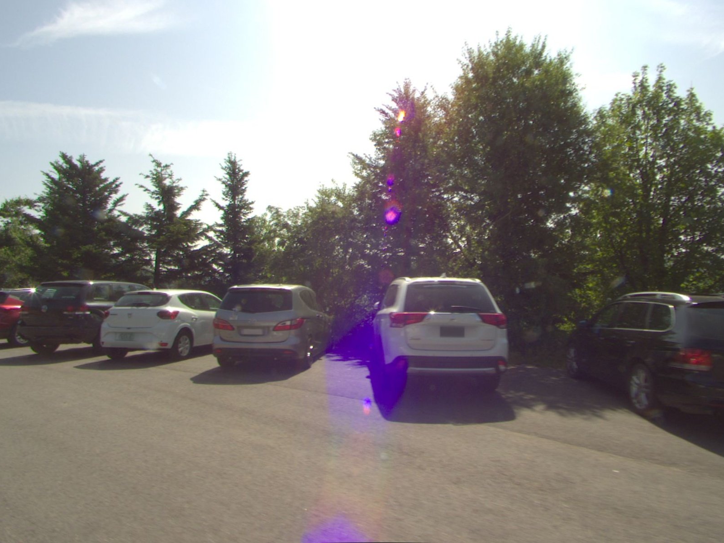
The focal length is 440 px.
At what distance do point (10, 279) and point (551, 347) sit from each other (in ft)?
79.0

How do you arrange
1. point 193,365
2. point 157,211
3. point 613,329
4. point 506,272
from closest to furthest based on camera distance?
point 613,329 < point 193,365 < point 506,272 < point 157,211

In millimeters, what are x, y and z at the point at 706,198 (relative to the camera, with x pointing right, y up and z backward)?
(10165, 2069, -12871)

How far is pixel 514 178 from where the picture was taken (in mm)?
11547

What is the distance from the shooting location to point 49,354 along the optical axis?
34.4 feet

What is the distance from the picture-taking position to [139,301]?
32.1 feet

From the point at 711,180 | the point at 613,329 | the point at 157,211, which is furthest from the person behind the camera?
the point at 157,211

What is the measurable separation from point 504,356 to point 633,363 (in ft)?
5.33

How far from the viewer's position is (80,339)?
10.1 metres

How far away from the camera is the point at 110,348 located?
31.6 ft

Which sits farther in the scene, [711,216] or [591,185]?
[711,216]

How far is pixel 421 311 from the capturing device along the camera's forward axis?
588 centimetres

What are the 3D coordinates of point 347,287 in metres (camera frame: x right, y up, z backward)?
(-0.46, -0.50, -14.27)

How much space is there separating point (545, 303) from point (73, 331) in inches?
440

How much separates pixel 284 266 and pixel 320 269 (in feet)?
4.24

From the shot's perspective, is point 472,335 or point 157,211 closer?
point 472,335

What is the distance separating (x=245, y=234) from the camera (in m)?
24.4

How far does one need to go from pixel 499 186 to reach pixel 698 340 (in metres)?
6.94

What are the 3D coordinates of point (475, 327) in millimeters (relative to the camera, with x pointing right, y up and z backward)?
(1524, -718, -5898)

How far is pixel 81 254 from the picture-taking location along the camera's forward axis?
66.4ft

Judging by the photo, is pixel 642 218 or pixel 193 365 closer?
pixel 193 365

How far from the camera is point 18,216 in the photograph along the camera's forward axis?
25.1 meters

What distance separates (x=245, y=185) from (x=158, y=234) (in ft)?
17.2
